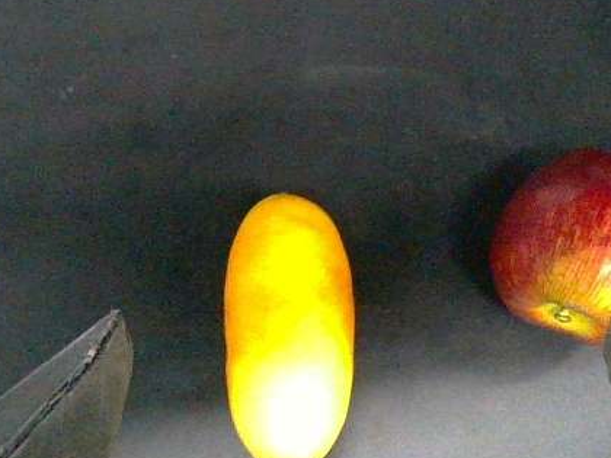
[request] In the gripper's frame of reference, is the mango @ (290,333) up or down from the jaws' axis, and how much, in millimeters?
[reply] 86 mm down
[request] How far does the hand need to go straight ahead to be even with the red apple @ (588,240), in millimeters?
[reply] About 109 mm
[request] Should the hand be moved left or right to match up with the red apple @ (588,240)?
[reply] Right
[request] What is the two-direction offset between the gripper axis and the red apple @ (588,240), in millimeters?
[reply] 100 mm to the right; 57 mm down
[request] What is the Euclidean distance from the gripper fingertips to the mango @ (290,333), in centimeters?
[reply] About 12.4 cm
